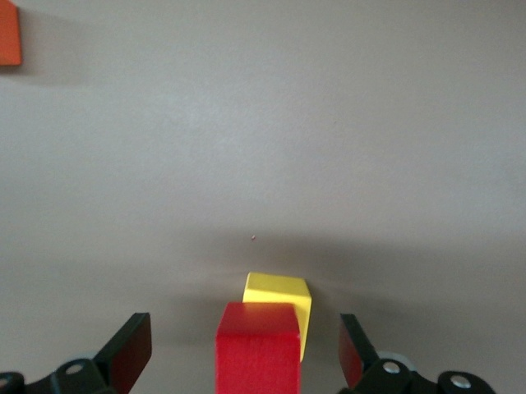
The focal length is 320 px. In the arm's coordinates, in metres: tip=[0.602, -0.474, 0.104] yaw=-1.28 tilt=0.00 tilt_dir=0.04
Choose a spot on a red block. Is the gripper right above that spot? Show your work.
Red block: pixel (256, 349)
Where the gripper would land: (253, 260)
Gap right in the picture ≈ 0.004 m
Gap up in the picture ≈ -0.026 m
Picture right, in the arm's axes = (cos(yaw), sin(yaw)) = (cos(-1.28), sin(-1.28)) = (0.287, -0.958)
Picture up, in the arm's axes = (-sin(yaw), cos(yaw)) = (0.958, 0.287)
Move = gap right × picture right + gap up × picture up = 0.004 × (0.287, -0.958) + (-0.026) × (0.958, 0.287) = (-0.024, -0.011) m
Goal = tip + move = (0.602, -0.474) + (-0.024, -0.011) = (0.578, -0.485) m
Distance to move = √((-0.024)² + (-0.011)²) = 0.026 m
Lined up (within 0.02 m)? 0.026 ≥ 0.02, so no
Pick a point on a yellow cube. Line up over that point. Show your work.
Yellow cube: pixel (283, 298)
Where the gripper would land: (253, 260)
Gap right in the picture ≈ 0.022 m
Gap up in the picture ≈ -0.016 m
Picture right, in the arm's axes = (cos(yaw), sin(yaw)) = (cos(-1.28), sin(-1.28)) = (0.287, -0.958)
Picture up, in the arm's axes = (-sin(yaw), cos(yaw)) = (0.958, 0.287)
Move = gap right × picture right + gap up × picture up = 0.022 × (0.287, -0.958) + (-0.016) × (0.958, 0.287) = (-0.009, -0.026) m
Goal = tip + move = (0.602, -0.474) + (-0.009, -0.026) = (0.593, -0.500) m
Distance to move = √((-0.009)² + (-0.026)²) = 0.028 m
Already lined up (within 0.02 m)? 0.028 ≥ 0.02, so no
